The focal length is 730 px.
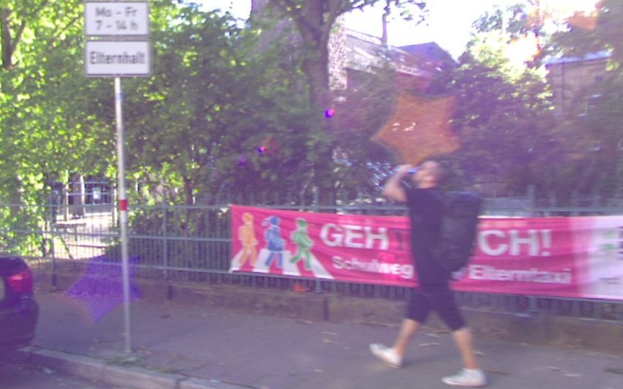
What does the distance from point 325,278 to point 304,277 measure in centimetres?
23

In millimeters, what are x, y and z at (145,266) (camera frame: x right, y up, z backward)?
(-2065, -878, -8916)

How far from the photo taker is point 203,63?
797 cm

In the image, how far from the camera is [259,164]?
8.01m

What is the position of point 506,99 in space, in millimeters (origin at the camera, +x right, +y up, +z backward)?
(1791, 880, -7313)

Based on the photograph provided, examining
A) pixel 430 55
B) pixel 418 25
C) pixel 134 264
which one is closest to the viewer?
pixel 430 55

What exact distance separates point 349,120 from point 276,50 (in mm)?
2891

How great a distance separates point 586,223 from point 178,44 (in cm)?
387

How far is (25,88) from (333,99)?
4053mm

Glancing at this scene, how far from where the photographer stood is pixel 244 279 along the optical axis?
8.54 m

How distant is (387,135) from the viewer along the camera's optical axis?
7.70m

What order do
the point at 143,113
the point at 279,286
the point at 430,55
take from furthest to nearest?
1. the point at 143,113
2. the point at 279,286
3. the point at 430,55

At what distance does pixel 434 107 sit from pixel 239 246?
9.65 feet

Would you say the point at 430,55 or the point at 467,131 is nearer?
the point at 467,131

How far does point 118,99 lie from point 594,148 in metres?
4.90

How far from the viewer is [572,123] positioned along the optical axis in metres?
6.10

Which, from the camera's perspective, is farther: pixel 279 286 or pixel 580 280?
pixel 279 286

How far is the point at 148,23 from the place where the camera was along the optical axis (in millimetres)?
6281

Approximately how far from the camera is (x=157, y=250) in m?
10.7

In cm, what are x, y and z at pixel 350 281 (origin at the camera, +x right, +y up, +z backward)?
(36, -84, -757)

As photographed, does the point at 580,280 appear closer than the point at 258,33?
Yes

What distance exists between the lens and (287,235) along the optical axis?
785 cm

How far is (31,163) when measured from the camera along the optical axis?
1037cm
